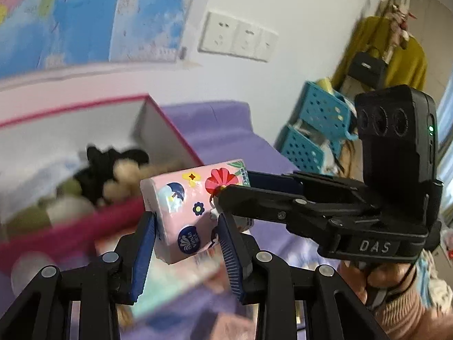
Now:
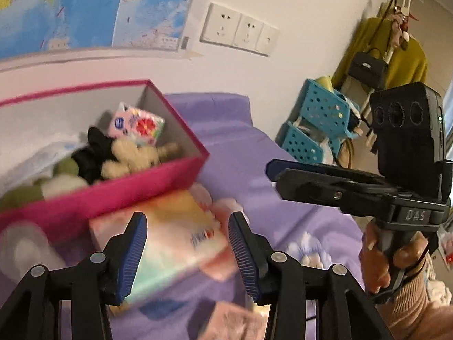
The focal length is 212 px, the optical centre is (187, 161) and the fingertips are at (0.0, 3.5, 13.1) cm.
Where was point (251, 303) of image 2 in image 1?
[251, 313]
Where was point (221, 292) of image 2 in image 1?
[223, 305]
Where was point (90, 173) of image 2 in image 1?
[93, 192]
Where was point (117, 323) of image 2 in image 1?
[124, 336]
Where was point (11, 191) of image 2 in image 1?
[17, 212]
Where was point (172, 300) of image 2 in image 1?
[176, 314]
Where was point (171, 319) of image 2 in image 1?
[175, 331]
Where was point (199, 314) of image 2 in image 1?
[202, 326]
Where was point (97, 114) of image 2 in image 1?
[96, 131]
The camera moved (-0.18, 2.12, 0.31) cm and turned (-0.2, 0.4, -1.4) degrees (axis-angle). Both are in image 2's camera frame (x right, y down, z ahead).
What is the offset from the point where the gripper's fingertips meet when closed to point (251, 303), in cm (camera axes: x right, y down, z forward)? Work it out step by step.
In image 1: (251, 313)
Lens distortion: too large to triangulate
Depth by eye ~ 20.1 cm
Right of the camera ~ 7.4 cm
Down from the camera ~ 16.6 cm
From the fingertips = (right, down, depth) - fingertips = (7.4, 16.6, 20.1) - (0.0, 3.5, 13.1) = (7.4, 13.1, 7.0) cm
Would closing now pinch that exact spot? no
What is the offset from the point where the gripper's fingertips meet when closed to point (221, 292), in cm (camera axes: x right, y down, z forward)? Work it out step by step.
In image 1: (223, 305)
Lens distortion: too large to triangulate
Depth by eye ~ 22.1 cm
Right of the camera ~ 4.1 cm
Down from the camera ~ 15.9 cm
From the fingertips = (right, down, depth) - fingertips = (4.1, 15.9, 22.1) - (0.0, 3.5, 13.1) = (4.1, 12.4, 9.0) cm
Would closing now pinch that exact spot? no
